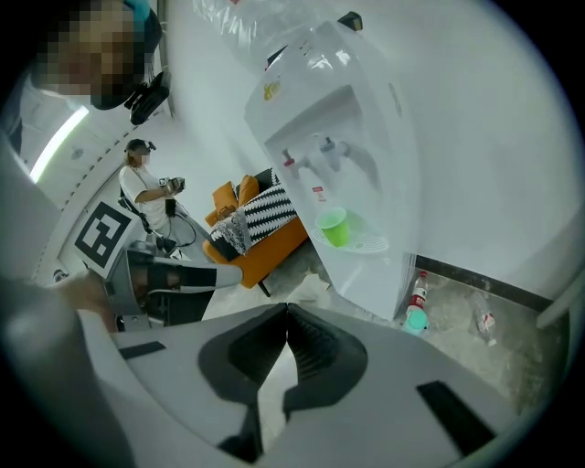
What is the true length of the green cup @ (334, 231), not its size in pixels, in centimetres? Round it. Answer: 9 cm
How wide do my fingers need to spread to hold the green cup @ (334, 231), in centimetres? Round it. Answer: 6 cm
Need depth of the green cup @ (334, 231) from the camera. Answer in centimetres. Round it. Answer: 29 cm
